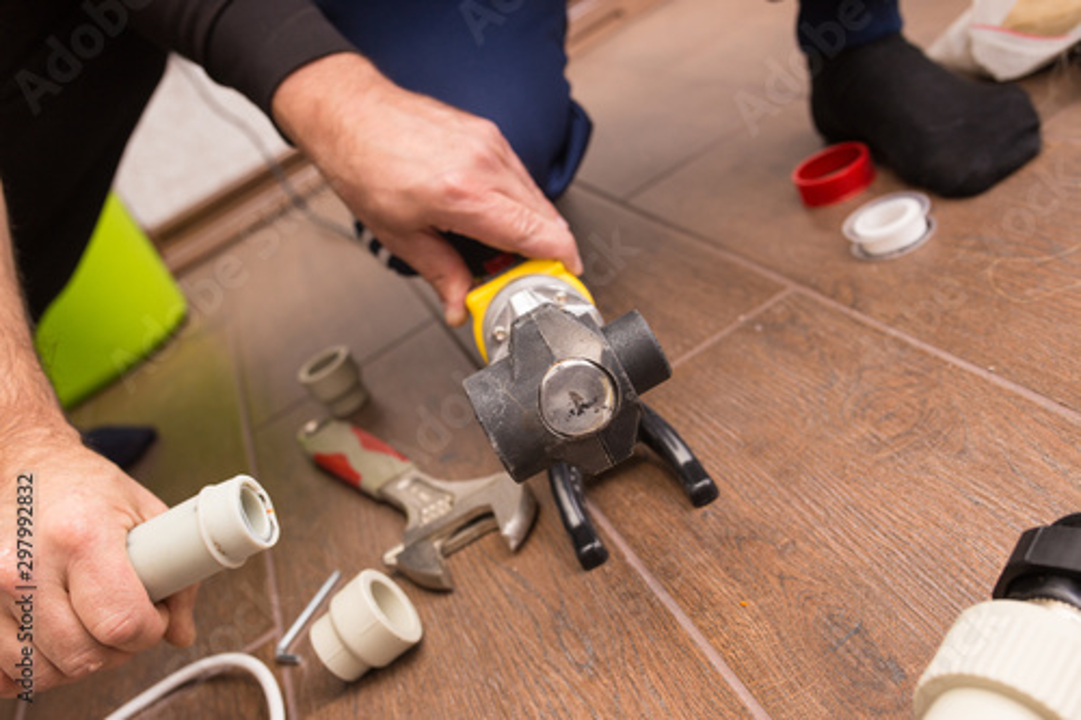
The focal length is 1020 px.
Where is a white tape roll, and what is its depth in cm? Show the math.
Location: (889, 225)
Endpoints: (848, 238), (930, 206)
Apparent span = √((930 − 848)² + (238 − 206)²) = 88 px
Physical span ≈ 6.1 cm
Distance = focal length × physical span / apparent span = 1020 × 6.1 / 88 = 70.7 cm
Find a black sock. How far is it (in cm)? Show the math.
Location: (924, 117)
Endpoints: (811, 78), (1034, 156)
Apparent span = √((1034 − 811)² + (156 − 78)²) = 236 px
Physical span ≈ 17.1 cm
Distance = focal length × physical span / apparent span = 1020 × 17.1 / 236 = 73.9 cm
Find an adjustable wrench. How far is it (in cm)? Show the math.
Location: (422, 500)
Endpoints: (299, 437), (517, 548)
Apparent span = √((517 − 299)² + (548 − 437)²) = 245 px
Physical span ≈ 15.5 cm
Distance = focal length × physical span / apparent span = 1020 × 15.5 / 245 = 64.5 cm
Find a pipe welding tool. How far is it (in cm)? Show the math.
Location: (567, 392)
Endpoints: (459, 245), (697, 504)
Apparent span = √((697 − 459)² + (504 − 245)²) = 352 px
Physical span ≈ 17.9 cm
Distance = focal length × physical span / apparent span = 1020 × 17.9 / 352 = 51.9 cm
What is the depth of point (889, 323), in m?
0.643
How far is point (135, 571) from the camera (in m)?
0.488
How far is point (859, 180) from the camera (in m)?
0.779
